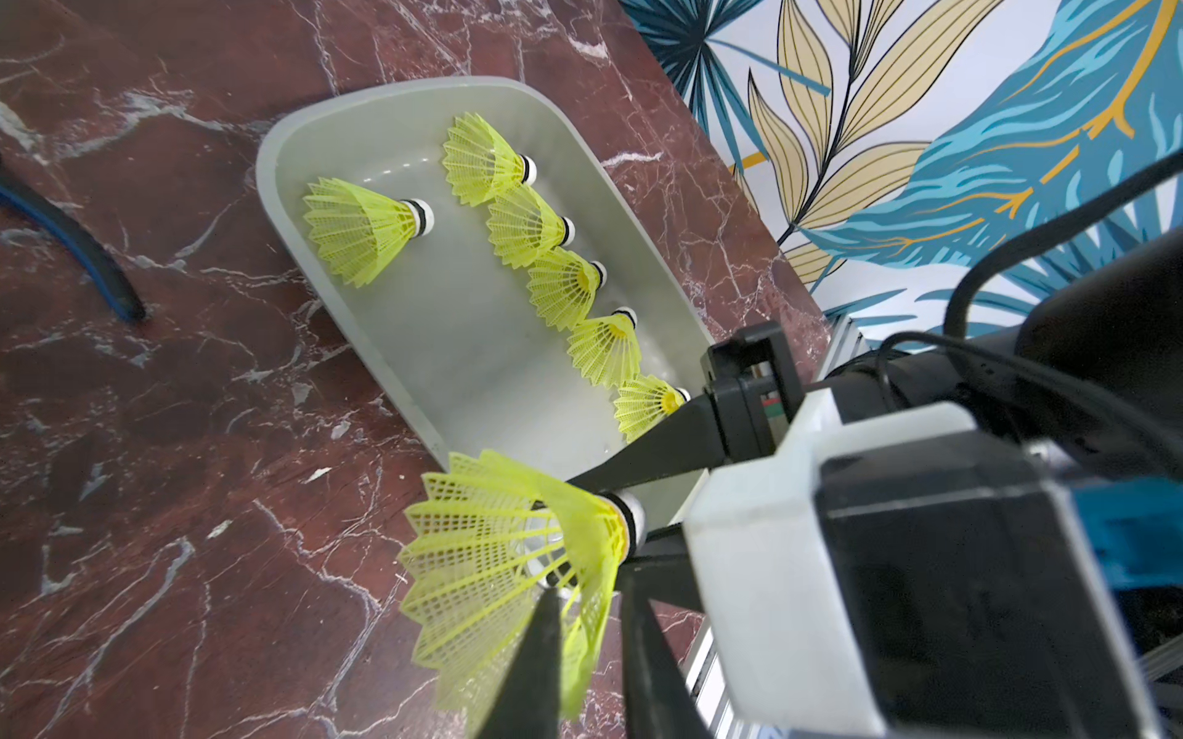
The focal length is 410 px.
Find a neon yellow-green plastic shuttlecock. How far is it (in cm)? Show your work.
Pixel: (487, 167)
Edge pixels: (456, 194), (503, 139)
Size in pixels = √((503 - 456)² + (194 - 139)²) = 72 px
True size ≈ 6.1 cm
Depth = focal length × true size / size in pixels = 410 × 6.1 / 72 = 34.7 cm
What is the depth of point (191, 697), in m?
0.202
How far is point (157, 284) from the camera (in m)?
0.239
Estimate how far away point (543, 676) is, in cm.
6.8
